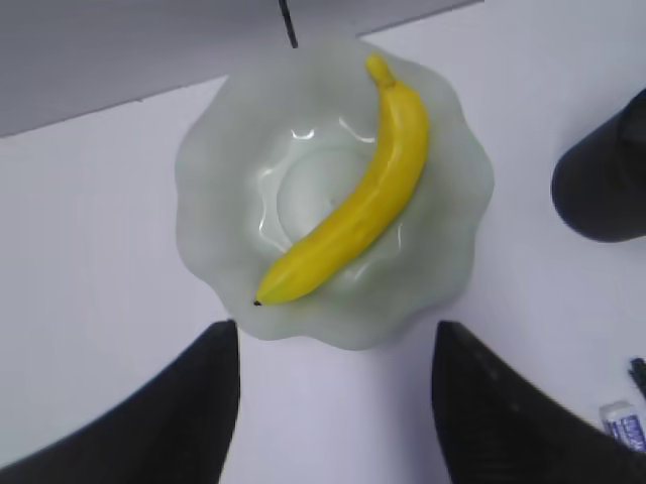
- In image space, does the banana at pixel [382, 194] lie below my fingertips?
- No.
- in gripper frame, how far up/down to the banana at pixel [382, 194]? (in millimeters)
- Down: 30 millimeters.
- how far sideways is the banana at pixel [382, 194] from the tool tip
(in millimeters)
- Right: 37 millimeters.
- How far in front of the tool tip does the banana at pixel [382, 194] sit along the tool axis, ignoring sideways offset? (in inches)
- Approximately 8.8 inches.
